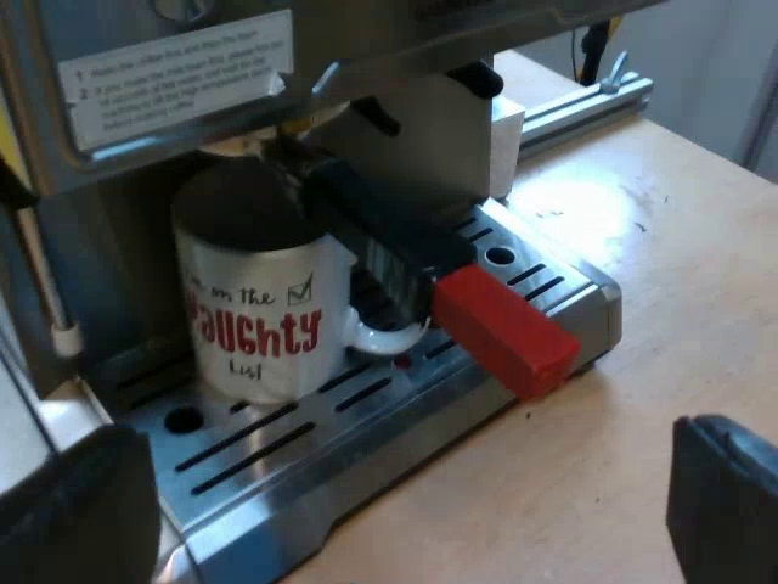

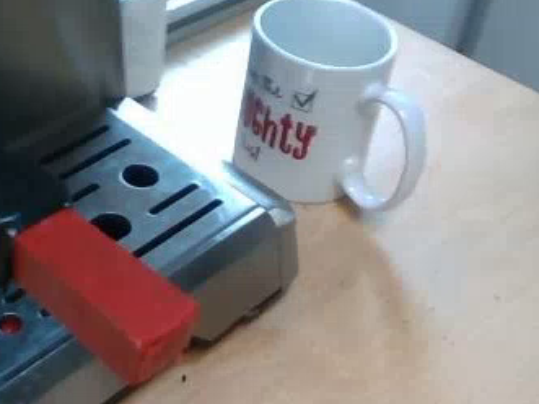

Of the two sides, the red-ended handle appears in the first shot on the right.
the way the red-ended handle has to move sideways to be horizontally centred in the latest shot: right.
